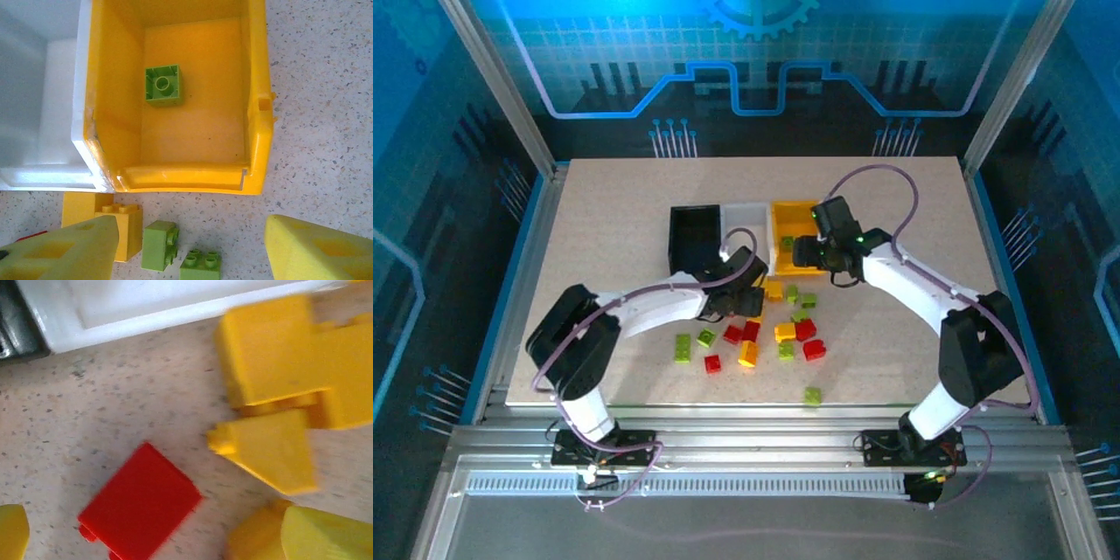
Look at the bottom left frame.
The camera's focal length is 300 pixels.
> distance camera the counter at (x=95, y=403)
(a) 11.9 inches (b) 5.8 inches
(b)
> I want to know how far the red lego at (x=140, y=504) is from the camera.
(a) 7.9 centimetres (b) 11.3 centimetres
(b)
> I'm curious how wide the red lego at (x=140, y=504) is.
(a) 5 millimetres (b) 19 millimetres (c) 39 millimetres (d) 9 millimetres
(c)
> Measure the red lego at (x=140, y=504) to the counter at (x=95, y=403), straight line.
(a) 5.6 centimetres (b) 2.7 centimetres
(a)
